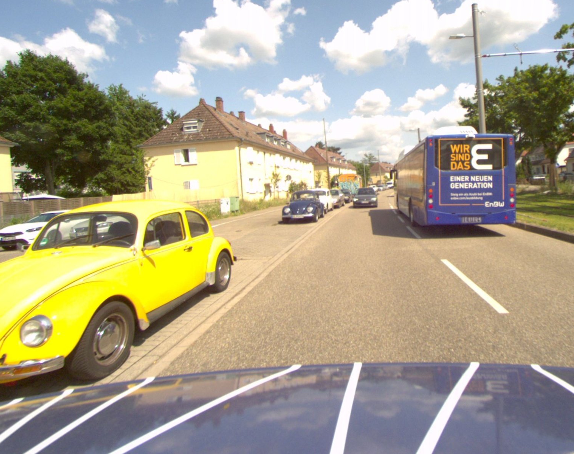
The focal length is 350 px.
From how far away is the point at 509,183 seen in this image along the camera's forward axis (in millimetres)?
7615

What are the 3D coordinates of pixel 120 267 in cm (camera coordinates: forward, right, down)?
(398, -160, 38)

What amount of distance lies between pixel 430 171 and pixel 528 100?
22942mm

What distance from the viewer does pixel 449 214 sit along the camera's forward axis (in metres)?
8.10

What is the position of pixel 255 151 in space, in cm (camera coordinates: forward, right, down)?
(3511, -279, -758)

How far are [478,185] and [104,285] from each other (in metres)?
7.74

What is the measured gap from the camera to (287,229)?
1420cm

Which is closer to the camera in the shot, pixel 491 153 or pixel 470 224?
pixel 470 224

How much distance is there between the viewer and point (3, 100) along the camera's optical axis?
109 ft

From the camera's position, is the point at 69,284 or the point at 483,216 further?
the point at 483,216

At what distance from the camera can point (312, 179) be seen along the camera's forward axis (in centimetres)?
5667

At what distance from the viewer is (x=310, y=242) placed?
1090 cm

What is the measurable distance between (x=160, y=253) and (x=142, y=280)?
83 cm

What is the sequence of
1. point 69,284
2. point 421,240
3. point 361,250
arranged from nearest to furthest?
point 69,284 → point 361,250 → point 421,240

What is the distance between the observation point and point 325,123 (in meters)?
45.7

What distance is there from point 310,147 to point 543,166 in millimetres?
45199

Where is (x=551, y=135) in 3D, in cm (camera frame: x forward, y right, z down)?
(2244, 2016, -684)

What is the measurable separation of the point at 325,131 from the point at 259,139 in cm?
1144

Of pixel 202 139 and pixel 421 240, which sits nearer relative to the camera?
pixel 421 240

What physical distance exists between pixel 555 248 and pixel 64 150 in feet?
118

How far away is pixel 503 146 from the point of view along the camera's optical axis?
7.64m

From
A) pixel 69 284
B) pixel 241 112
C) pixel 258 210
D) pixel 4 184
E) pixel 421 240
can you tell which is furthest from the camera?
pixel 241 112

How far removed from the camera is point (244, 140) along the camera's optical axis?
3172cm
